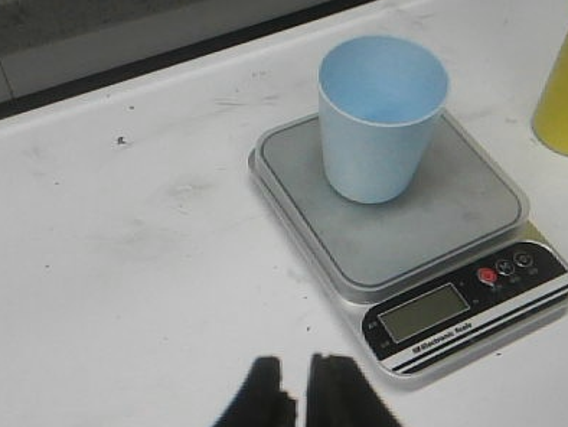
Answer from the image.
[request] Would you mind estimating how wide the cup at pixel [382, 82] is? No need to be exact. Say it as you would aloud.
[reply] Seven centimetres.
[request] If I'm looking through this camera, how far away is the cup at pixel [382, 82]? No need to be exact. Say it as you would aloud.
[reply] Forty-three centimetres.
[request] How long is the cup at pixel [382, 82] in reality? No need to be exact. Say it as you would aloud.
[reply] Ten centimetres.
